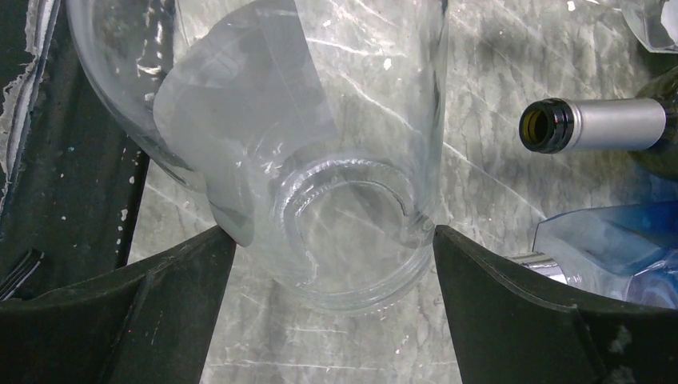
Give me the fingertip distance to the bottle at (629, 124). Measure in mm.
Answer:
167 mm.
